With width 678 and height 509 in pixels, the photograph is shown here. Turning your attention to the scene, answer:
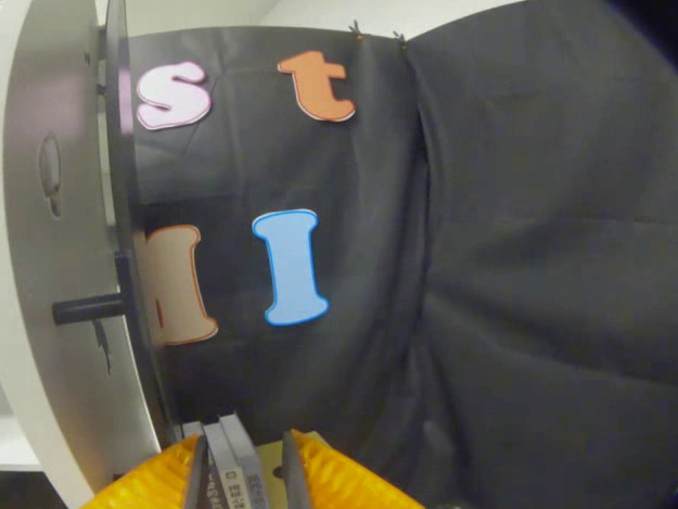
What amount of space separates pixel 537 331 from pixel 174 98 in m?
0.660

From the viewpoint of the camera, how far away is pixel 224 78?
49.6 centimetres

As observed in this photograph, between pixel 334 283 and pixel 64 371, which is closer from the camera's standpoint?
pixel 64 371

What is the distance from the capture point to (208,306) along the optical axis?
1.476ft

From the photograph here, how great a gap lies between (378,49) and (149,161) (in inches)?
20.00

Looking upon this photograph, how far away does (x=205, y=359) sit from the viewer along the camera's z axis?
446 millimetres

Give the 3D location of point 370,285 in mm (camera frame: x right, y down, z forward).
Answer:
(49, 53, 531)

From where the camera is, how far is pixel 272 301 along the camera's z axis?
48.4 cm

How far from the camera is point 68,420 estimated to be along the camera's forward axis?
0.058 meters

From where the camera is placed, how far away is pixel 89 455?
62mm

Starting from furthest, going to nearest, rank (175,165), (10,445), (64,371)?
(175,165), (10,445), (64,371)

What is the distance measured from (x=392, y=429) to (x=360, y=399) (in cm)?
12.1

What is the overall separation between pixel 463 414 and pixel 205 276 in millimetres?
487

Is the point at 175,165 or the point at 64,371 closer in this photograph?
the point at 64,371

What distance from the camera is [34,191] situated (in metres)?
0.064

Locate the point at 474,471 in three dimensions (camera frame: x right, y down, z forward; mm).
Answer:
(275, 403, 476)

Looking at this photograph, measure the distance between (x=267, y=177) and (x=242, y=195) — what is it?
4.8 centimetres

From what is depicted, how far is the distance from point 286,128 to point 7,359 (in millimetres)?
522

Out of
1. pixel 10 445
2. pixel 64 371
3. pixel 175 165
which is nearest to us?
pixel 64 371

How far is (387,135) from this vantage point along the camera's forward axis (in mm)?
561

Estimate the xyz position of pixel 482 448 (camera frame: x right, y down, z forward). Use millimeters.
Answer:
(269, 342, 471)

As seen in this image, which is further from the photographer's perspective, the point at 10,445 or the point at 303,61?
the point at 303,61

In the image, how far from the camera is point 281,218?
49.0cm
